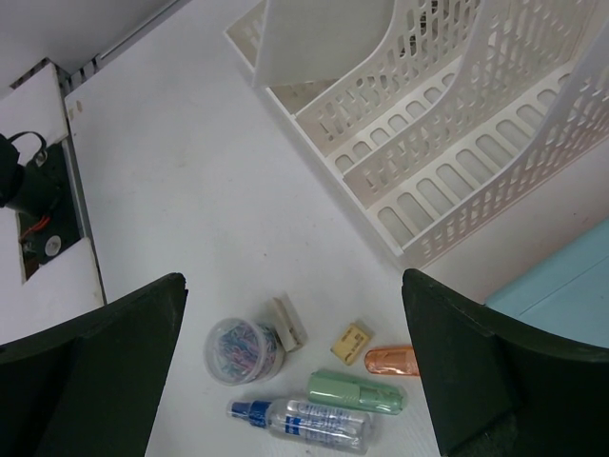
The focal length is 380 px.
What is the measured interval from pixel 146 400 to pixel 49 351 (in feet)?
0.153

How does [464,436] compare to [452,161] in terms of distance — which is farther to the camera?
[452,161]

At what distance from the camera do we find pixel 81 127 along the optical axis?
0.598 m

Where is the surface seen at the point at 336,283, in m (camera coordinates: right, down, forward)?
(0.030, 0.052, 0.375)

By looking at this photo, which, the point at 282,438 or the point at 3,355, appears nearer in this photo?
the point at 3,355

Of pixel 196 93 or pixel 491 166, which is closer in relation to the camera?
pixel 491 166

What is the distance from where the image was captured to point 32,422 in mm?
67

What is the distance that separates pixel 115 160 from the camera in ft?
1.789

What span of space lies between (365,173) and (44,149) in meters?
0.556

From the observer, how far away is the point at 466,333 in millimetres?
90

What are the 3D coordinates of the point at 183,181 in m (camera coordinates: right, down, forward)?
(-0.160, -0.064, 0.487)

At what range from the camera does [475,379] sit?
0.086m

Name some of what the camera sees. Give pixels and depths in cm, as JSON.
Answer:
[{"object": "rack", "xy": [428, 124], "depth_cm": 31.3}, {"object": "paper clip tub", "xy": [245, 349], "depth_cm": 33.8}]

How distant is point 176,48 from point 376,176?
0.424 metres

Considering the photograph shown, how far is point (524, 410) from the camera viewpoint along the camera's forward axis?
6.7 cm

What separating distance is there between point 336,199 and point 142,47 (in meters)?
0.449

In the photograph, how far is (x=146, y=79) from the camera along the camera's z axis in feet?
1.897

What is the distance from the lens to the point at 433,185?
0.369m
